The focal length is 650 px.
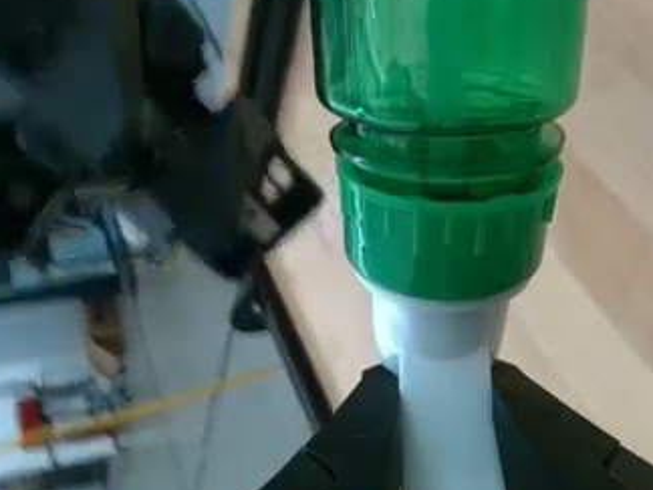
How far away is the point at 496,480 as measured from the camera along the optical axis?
85 mm

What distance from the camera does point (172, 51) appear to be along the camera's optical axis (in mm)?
232

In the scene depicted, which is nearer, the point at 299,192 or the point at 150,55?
the point at 150,55

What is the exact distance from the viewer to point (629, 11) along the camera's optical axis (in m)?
0.28

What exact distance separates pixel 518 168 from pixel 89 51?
0.13 metres

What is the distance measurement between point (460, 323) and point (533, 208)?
1.8 centimetres

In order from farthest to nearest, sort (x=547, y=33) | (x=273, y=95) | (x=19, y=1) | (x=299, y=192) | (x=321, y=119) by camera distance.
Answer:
(x=273, y=95) → (x=321, y=119) → (x=299, y=192) → (x=19, y=1) → (x=547, y=33)

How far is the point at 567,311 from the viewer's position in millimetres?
324

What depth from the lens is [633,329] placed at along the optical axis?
0.28 meters

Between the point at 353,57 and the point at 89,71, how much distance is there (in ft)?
0.38

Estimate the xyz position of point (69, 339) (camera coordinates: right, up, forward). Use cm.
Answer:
(-162.3, -60.6, 422.4)

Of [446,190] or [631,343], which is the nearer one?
[446,190]

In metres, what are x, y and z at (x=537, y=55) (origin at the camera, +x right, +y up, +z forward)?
(0.025, 0.023, 0.077)

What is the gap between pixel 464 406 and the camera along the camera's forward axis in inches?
3.49

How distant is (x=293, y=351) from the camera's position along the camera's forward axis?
65.7cm

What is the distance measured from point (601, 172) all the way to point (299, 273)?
39.9 cm

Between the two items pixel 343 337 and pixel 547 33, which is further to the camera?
pixel 343 337

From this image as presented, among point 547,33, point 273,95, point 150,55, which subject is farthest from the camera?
point 273,95

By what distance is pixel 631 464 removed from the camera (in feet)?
0.22

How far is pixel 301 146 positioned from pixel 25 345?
4.04 m

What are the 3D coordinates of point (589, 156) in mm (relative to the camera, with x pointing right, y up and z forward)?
(126, 42, 305)

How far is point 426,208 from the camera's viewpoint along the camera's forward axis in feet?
0.27

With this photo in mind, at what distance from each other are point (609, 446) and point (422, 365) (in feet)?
0.09
